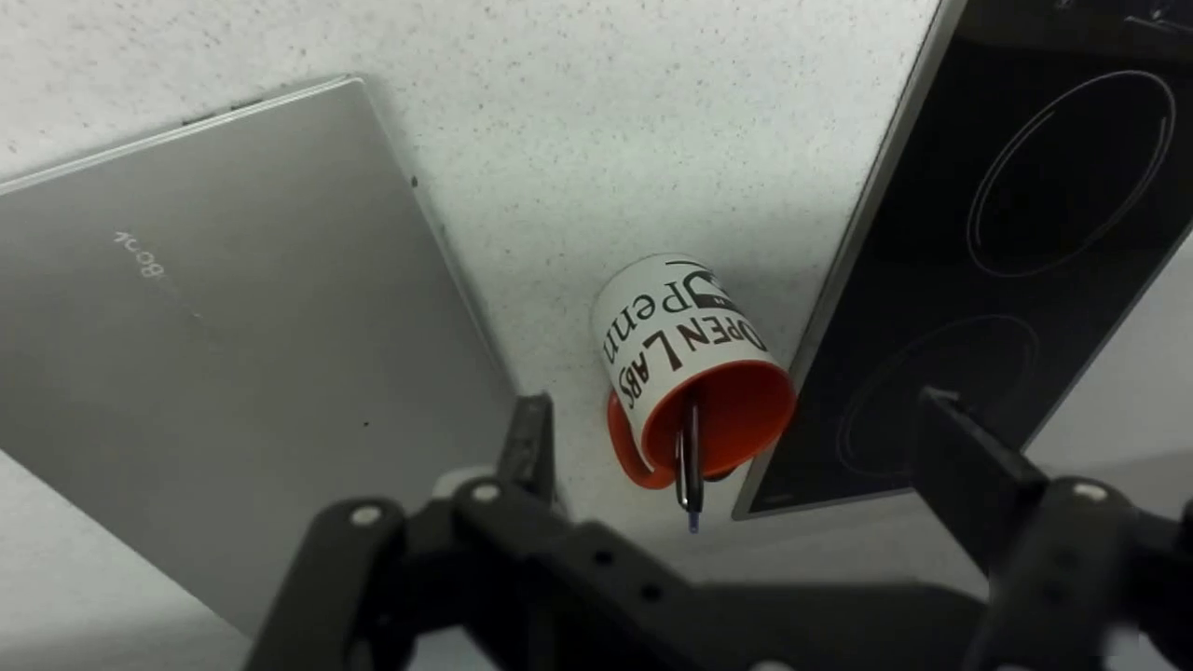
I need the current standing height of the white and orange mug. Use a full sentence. As it sits, the white and orange mug is 3.9 inches tall.
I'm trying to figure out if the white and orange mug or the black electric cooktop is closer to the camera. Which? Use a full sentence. The nearer to the camera, of the white and orange mug and the black electric cooktop, is the white and orange mug.
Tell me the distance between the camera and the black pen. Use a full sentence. The camera sees the black pen at a depth of 14.2 inches.
